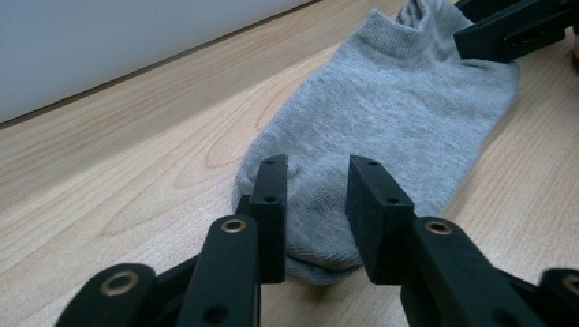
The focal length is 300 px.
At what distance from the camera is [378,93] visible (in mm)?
137

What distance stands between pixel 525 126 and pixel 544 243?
64 millimetres

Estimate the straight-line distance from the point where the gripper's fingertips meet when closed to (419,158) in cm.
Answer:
4.3

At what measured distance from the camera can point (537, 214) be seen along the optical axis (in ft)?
0.393

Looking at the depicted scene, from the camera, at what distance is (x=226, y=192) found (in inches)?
4.73

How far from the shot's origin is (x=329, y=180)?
4.23 inches

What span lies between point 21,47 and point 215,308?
0.462ft

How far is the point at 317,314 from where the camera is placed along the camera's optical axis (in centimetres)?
9.7

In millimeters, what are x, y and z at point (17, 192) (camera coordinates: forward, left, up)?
(118, 110, -12)

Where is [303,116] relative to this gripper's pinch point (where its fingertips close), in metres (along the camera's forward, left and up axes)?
(0.004, 0.004, 0.026)

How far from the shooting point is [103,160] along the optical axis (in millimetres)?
128

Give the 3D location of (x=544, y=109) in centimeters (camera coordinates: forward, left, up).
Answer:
(15.5, -13.4, 2.9)

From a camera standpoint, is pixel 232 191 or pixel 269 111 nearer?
pixel 232 191

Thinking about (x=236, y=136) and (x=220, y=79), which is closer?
(x=236, y=136)

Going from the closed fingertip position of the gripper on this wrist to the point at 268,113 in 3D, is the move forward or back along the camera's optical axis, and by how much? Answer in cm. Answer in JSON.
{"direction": "forward", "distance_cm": 3.3}

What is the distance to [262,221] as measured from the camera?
68 millimetres

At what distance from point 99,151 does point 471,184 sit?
163 mm

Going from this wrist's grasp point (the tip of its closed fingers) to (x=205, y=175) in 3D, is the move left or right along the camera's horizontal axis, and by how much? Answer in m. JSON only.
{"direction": "left", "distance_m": 0.045}

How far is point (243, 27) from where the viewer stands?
18.7cm

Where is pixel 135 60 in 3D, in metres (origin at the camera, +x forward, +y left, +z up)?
(0.151, 0.079, 0.053)

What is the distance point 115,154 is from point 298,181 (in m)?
0.084

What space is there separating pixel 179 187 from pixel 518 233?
136 millimetres

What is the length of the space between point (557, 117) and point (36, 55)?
9.73 inches

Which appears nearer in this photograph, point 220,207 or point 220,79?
point 220,207

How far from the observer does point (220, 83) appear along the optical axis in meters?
0.158
